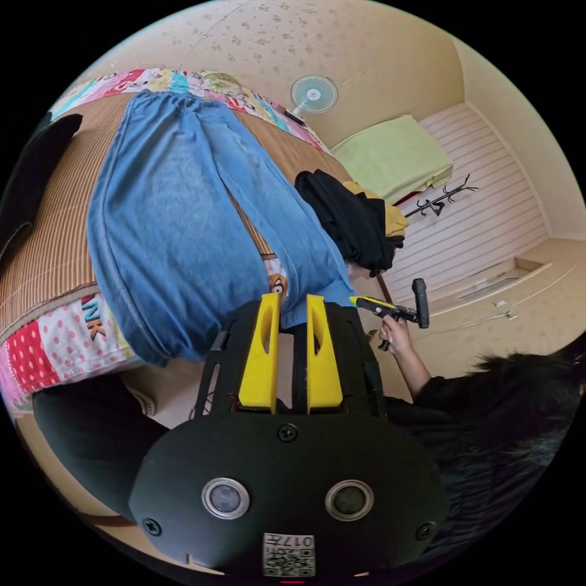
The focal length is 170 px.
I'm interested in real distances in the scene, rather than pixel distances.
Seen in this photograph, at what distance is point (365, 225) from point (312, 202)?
0.183m

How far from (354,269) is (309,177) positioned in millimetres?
347

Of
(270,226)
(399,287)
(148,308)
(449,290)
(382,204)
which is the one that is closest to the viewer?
(148,308)

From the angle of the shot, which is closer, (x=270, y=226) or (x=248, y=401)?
(x=248, y=401)

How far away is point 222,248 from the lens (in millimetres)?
249

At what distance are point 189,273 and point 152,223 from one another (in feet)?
0.307

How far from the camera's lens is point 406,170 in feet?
4.532

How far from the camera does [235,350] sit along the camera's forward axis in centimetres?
8.0

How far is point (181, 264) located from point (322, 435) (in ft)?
0.807

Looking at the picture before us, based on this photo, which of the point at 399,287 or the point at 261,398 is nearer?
the point at 261,398

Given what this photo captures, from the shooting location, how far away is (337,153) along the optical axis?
170.3 centimetres

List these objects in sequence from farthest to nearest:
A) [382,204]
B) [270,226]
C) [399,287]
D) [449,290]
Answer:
[399,287] → [449,290] → [382,204] → [270,226]

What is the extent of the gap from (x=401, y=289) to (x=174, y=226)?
2919mm

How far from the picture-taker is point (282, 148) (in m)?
0.567

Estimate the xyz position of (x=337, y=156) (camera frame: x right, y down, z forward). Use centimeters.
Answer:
(52.8, -183.0, 171.6)

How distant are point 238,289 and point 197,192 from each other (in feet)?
0.589

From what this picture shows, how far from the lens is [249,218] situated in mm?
296

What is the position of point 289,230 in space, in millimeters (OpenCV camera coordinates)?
(-14, -154, 365)

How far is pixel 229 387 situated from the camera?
0.064 meters

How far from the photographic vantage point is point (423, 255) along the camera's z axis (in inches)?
79.50

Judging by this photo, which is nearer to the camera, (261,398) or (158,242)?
(261,398)

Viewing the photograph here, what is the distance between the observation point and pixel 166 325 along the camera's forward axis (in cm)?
18.8

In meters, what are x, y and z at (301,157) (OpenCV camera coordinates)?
(0.025, -0.662, 0.643)
